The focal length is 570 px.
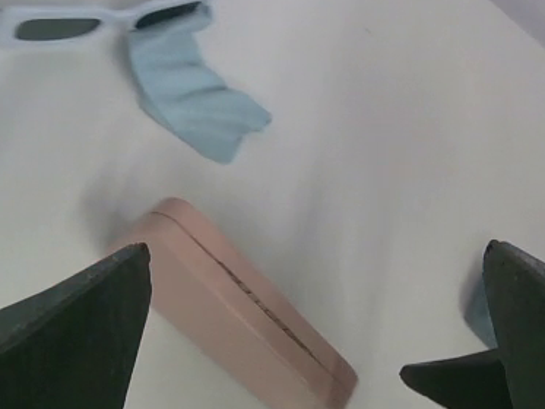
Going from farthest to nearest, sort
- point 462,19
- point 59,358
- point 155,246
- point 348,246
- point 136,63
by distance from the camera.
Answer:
point 462,19, point 348,246, point 136,63, point 155,246, point 59,358

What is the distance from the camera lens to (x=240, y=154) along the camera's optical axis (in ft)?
1.384

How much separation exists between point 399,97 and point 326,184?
139mm

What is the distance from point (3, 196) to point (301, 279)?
0.202m

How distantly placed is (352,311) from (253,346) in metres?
0.128

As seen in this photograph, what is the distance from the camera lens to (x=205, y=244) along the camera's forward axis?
314 mm

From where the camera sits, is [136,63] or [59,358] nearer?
[59,358]

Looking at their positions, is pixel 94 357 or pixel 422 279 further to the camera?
pixel 422 279

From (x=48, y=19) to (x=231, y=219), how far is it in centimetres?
16.8

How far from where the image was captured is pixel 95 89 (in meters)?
0.376

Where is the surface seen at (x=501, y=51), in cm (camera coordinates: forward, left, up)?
(65.5, -27.4, 18.2)

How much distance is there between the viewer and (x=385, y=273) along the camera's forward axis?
1.522ft

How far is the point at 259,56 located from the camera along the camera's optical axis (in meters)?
0.456

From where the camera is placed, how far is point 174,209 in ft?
1.036

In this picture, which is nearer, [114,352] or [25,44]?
[114,352]

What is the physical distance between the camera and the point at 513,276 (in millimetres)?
125

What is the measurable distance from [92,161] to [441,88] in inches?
14.36

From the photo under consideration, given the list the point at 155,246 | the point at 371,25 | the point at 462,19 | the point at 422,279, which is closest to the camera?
the point at 155,246

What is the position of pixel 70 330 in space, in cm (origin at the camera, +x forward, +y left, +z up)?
(10.6, 3.6, -2.3)

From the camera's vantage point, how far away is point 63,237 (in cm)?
34.1

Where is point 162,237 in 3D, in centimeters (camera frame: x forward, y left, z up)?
(30.5, 5.7, -1.7)

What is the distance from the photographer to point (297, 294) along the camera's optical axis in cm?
41.4

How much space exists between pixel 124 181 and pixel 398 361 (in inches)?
9.78
